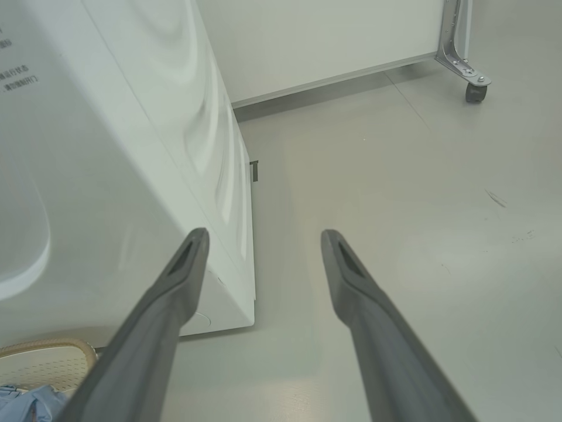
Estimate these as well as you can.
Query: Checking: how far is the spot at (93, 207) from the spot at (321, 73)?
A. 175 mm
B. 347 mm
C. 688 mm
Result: C
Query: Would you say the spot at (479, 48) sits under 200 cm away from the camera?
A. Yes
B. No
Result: A
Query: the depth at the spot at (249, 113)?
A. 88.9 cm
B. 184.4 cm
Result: A
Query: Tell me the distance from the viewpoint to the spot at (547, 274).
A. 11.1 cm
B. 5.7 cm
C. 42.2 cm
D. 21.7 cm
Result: C
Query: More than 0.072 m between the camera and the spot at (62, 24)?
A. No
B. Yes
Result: B
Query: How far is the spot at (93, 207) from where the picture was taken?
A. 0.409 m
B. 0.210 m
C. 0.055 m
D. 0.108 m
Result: B
